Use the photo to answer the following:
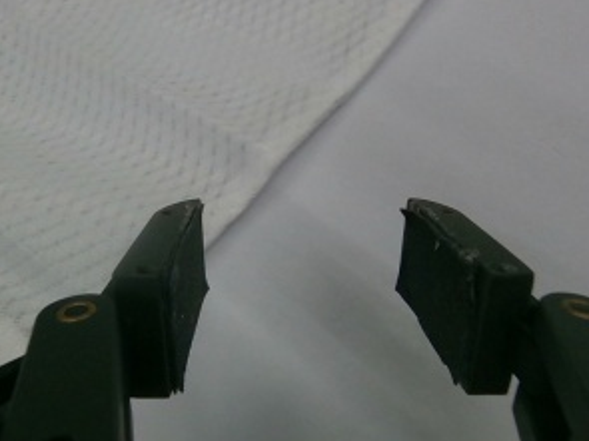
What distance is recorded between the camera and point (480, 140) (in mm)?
156

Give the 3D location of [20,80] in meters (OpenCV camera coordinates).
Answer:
(-0.120, -0.061, 0.185)

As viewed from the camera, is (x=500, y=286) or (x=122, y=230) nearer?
(x=500, y=286)

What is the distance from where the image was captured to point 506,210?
0.14 m

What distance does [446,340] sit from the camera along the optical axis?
84 millimetres

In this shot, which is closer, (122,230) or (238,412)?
(238,412)

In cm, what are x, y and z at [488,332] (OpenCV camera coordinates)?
(3.3, 1.9, 7.5)

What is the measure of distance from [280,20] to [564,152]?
0.12m

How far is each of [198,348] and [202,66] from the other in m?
0.11

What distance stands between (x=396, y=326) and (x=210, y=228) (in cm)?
6.8

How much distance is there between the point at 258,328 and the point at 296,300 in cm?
1.5

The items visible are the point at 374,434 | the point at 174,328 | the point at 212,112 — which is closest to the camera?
the point at 174,328

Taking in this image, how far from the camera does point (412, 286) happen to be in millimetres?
98

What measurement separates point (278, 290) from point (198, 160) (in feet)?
0.19

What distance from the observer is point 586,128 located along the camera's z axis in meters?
0.15

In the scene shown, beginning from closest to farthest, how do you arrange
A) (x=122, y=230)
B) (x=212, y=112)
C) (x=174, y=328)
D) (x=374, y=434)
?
(x=174, y=328) < (x=374, y=434) < (x=122, y=230) < (x=212, y=112)

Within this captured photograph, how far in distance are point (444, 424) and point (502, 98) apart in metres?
0.12

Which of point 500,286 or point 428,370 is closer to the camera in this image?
point 500,286

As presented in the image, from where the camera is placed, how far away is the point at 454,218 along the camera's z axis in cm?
9.2

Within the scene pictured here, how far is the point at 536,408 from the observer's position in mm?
67

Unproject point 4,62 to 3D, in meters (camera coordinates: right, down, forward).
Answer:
(-0.131, -0.071, 0.190)

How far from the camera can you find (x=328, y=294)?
0.452ft

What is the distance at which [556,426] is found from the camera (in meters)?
0.06
